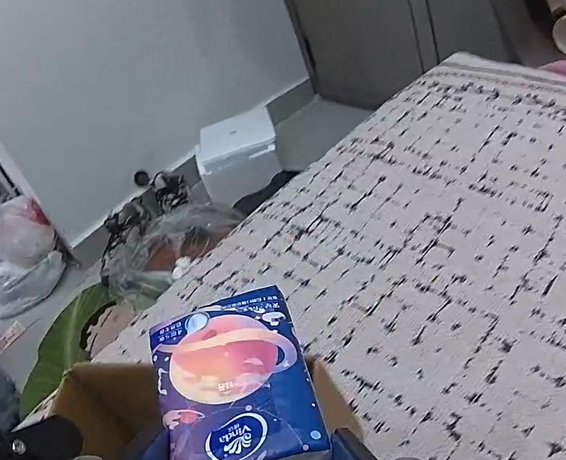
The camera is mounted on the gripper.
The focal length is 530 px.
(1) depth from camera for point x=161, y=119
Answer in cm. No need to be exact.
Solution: 137
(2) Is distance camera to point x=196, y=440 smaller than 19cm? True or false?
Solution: True.
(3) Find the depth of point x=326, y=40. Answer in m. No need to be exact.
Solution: 1.50
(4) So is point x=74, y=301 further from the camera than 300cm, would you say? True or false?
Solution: False.
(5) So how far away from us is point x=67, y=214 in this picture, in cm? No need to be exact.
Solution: 128
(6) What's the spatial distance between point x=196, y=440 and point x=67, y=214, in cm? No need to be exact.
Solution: 127
